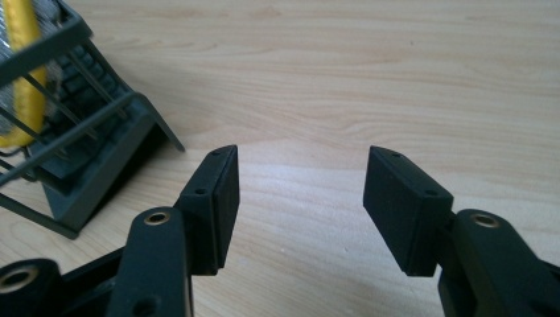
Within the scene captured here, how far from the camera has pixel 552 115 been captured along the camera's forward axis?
165mm

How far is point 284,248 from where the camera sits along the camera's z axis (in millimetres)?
154

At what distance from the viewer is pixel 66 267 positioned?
176mm

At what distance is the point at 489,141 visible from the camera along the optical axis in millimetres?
164

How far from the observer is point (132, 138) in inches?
7.13

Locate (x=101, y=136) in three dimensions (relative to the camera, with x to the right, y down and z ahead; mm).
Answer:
(-115, -14, 184)

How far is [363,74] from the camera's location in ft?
0.723

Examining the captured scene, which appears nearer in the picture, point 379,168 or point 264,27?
point 379,168

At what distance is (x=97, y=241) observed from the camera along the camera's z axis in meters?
0.183

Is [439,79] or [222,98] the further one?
[222,98]

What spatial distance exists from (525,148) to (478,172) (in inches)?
1.19

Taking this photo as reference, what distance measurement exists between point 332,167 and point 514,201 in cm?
9.3

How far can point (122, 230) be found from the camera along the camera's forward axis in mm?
184

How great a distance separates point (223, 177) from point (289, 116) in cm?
13.4

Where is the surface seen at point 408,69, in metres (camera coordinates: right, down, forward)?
(0.096, -0.066, 0.213)

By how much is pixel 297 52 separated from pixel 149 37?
0.647 ft

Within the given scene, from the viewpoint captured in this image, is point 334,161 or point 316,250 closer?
point 316,250

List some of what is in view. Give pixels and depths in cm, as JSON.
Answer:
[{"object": "rack", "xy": [85, 164], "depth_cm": 18.3}]
